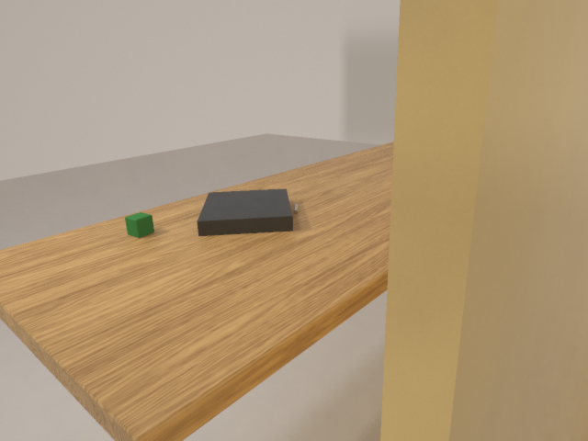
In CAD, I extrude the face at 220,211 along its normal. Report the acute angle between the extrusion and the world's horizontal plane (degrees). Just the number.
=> 90
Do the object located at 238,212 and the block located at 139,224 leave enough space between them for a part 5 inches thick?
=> No
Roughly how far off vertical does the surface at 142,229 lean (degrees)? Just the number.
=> 1
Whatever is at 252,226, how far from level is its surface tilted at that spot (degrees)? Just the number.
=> 90
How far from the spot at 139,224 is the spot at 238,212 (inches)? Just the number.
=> 6
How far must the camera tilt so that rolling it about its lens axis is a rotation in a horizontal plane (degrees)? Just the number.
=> 71
